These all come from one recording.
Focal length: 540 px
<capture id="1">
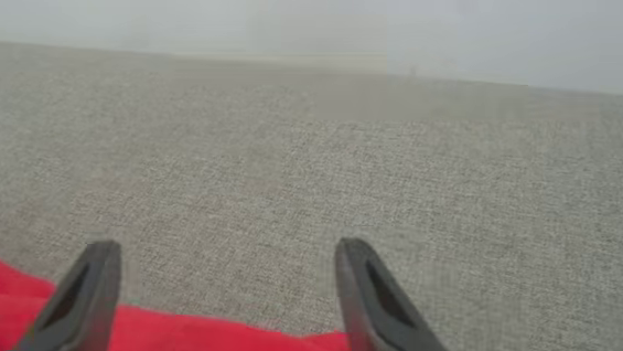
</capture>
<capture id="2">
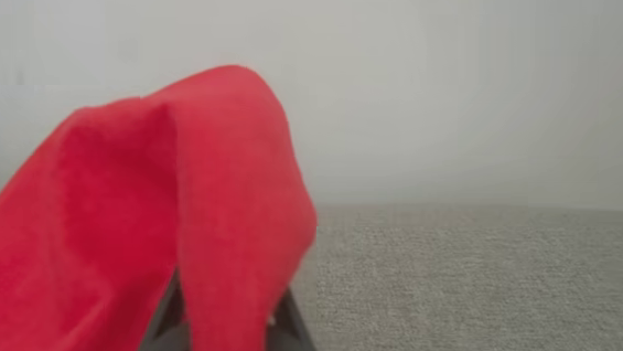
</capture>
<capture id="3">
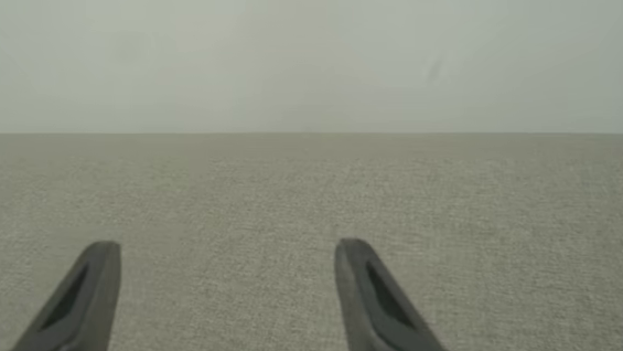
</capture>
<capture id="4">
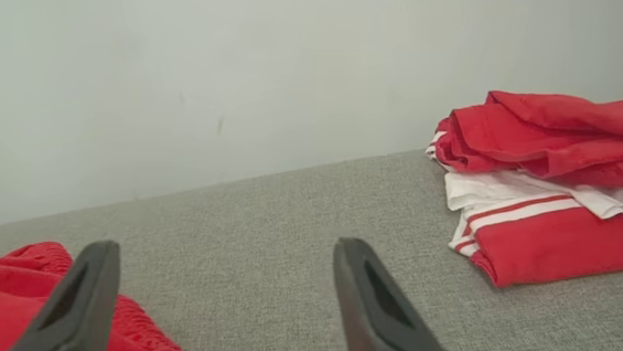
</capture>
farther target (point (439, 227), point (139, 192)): Point (139, 192)
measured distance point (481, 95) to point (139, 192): 14.6 inches
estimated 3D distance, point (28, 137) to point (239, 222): 13.3 inches
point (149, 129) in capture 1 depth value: 11.0 inches
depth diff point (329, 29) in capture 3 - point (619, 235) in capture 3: 10.9 inches
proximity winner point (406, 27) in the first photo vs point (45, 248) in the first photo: Point (45, 248) in the first photo
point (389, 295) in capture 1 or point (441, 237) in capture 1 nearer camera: Point (389, 295) in capture 1
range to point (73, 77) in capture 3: 25.4 inches
